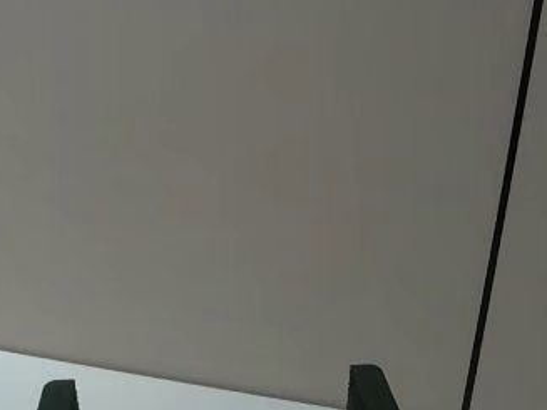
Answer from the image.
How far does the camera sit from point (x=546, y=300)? I'd estimate 382 millimeters.
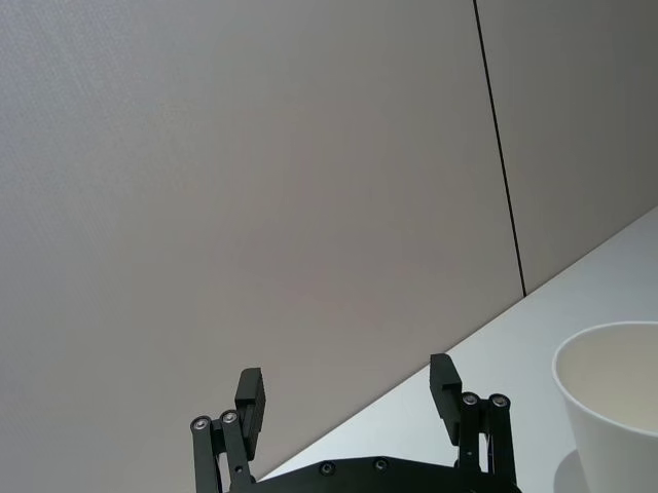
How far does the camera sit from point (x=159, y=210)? I'd estimate 290 millimeters.
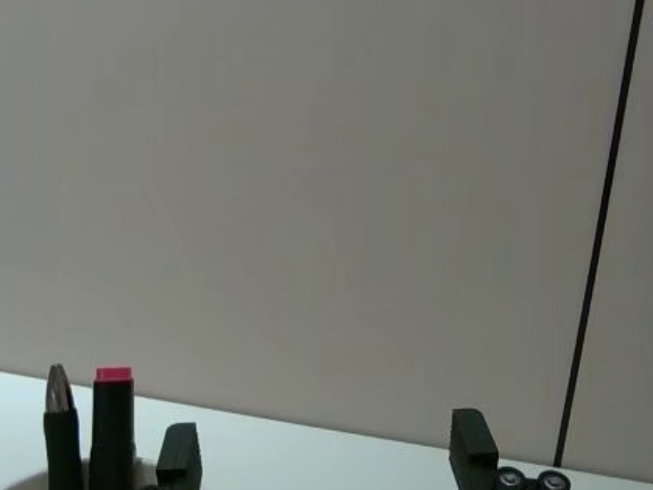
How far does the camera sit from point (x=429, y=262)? I'd estimate 377 millimeters.
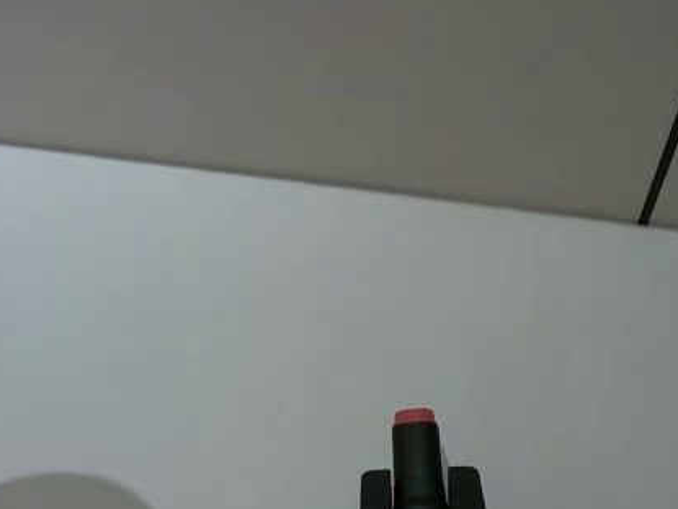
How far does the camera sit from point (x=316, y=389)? I'd estimate 249 millimeters.
